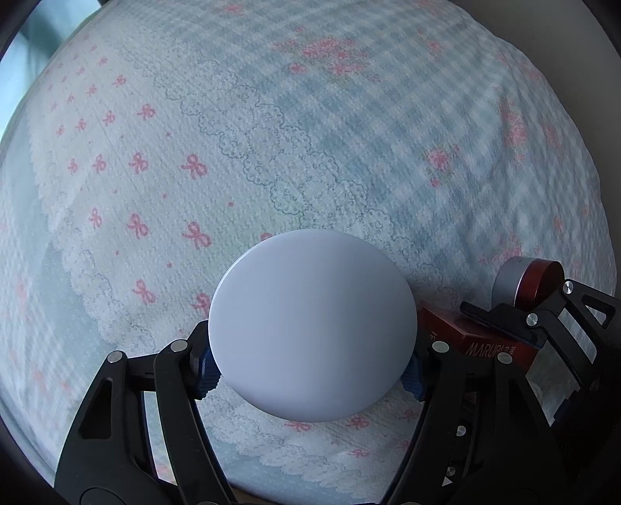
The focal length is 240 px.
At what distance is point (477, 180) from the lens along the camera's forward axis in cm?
12.3

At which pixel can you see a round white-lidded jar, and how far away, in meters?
(312, 324), 0.066 meters

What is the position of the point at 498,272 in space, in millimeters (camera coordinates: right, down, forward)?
(128, 24, 125)

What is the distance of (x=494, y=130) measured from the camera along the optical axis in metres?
0.12

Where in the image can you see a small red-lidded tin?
[531,279]

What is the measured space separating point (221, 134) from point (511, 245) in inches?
7.96

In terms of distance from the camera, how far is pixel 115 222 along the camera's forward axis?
10.8cm

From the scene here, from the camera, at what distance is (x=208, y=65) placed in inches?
4.53

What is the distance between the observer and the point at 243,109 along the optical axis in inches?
4.57

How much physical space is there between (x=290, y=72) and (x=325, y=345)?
14.1cm

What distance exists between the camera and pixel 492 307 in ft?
0.41

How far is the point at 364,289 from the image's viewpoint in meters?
0.07

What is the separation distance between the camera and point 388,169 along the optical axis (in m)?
0.12

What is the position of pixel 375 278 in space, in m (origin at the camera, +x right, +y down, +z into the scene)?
(0.019, 0.012, 0.068)

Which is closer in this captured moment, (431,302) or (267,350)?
(267,350)

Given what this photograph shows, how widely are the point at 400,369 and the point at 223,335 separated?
59mm

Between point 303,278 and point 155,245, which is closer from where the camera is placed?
point 303,278

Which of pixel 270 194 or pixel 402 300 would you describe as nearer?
pixel 402 300

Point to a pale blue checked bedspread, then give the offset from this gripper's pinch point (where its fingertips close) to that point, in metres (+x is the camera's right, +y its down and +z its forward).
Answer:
(272, 136), offset (-0.020, -0.088, -0.014)

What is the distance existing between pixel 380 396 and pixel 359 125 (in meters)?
0.13
